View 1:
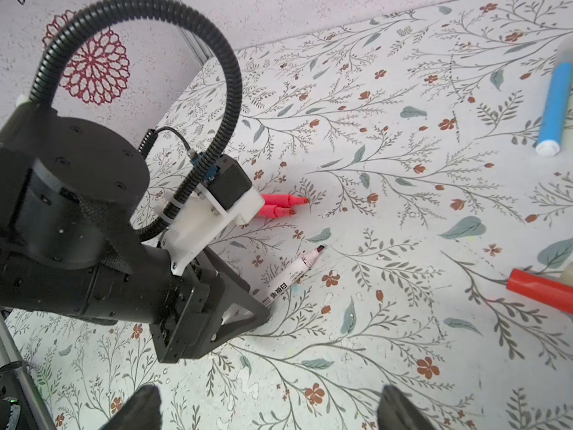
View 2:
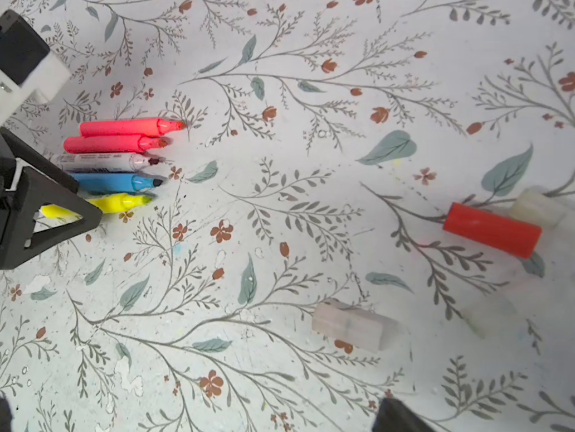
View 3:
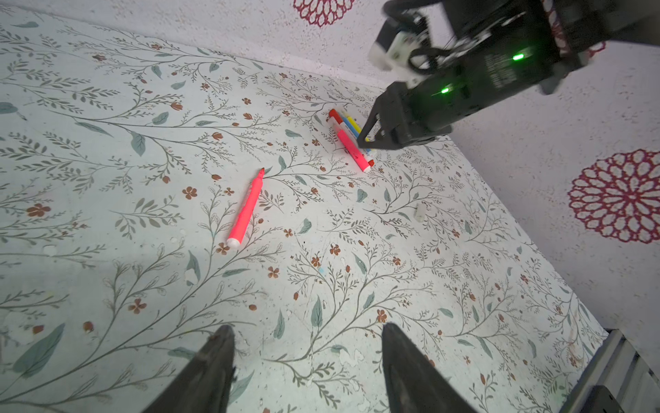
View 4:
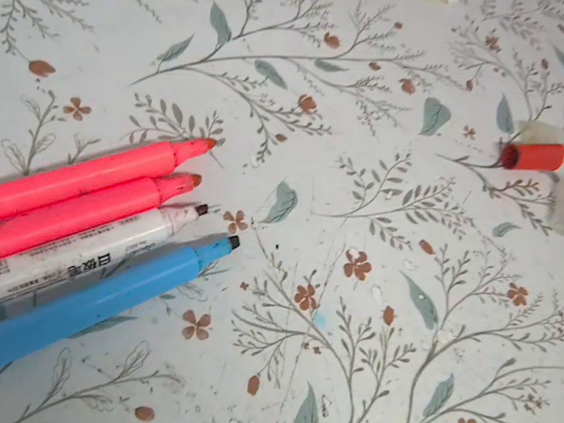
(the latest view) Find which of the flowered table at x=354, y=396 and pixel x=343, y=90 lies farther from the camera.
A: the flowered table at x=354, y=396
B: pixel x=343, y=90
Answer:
B
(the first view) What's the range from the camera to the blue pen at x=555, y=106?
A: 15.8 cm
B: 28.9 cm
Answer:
B
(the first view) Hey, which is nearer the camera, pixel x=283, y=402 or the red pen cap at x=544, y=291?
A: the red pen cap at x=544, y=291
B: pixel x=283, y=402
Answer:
A
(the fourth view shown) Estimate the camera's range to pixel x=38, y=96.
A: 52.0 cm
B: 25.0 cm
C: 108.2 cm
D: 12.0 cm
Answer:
B
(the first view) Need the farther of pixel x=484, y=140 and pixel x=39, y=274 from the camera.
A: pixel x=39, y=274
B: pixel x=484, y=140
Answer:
B
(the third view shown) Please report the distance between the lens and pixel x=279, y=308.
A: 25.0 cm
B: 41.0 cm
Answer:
A
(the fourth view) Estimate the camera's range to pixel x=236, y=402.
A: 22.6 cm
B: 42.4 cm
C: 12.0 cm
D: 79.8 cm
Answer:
A
